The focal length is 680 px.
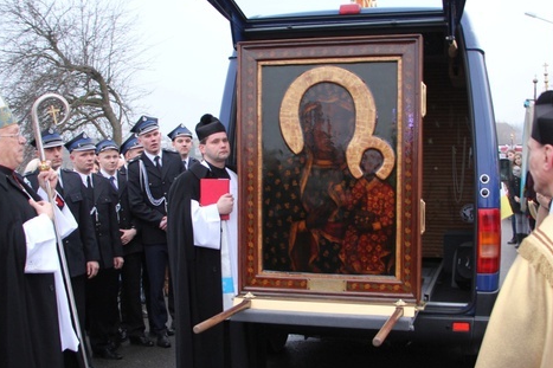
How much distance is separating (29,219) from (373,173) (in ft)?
6.74

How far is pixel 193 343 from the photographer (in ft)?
16.2

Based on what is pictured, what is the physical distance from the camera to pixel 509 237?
18.1 m

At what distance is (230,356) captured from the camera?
500 centimetres

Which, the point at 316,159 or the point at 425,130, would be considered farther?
the point at 425,130

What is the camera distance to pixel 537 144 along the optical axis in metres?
2.15

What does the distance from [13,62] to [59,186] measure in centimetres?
976

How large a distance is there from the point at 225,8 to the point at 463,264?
318cm

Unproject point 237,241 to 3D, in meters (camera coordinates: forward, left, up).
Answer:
(4.71, 0.27, -0.40)

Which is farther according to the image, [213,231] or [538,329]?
[213,231]

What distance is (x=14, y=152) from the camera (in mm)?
3826

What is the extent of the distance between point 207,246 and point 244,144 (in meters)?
0.84

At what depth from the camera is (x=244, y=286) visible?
15.1 feet

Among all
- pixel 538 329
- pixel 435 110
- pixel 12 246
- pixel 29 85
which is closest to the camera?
pixel 538 329

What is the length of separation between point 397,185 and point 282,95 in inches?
37.1

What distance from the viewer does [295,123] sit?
443cm

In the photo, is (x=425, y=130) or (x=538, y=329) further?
(x=425, y=130)

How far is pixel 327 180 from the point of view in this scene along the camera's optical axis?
4395 millimetres

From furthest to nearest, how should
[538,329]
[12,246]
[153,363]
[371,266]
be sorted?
[153,363], [371,266], [12,246], [538,329]

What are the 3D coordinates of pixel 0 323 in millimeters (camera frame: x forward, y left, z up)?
(3564, 1438, -729)

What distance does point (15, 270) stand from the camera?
3.57 meters

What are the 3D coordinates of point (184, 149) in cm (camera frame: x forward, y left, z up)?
(791, 106, 39)

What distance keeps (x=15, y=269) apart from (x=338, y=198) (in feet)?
6.45
